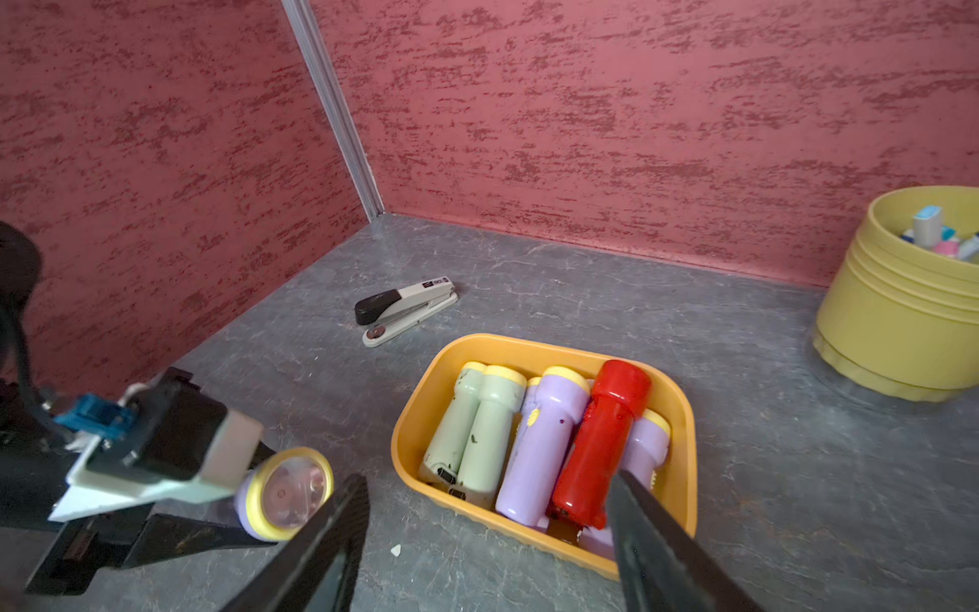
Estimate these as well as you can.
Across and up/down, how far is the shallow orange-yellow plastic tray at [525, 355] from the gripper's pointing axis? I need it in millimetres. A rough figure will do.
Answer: 43 right / 129 down
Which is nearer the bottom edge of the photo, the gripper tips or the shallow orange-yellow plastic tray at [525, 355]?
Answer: the gripper tips
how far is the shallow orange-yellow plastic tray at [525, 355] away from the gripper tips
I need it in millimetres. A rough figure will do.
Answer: 280
